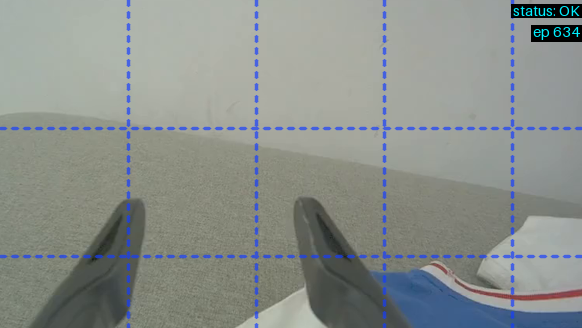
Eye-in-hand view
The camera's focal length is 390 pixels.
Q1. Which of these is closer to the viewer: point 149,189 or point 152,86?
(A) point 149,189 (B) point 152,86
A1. A

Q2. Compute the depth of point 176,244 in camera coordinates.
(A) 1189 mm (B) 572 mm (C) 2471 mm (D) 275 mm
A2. D

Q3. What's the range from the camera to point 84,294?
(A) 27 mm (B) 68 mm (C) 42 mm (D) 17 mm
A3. B

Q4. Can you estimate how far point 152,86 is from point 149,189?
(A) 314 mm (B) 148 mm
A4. A

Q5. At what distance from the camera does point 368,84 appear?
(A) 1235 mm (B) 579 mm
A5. B

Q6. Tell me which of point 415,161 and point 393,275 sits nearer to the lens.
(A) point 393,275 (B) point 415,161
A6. A

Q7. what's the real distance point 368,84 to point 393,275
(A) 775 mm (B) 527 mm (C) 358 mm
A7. C

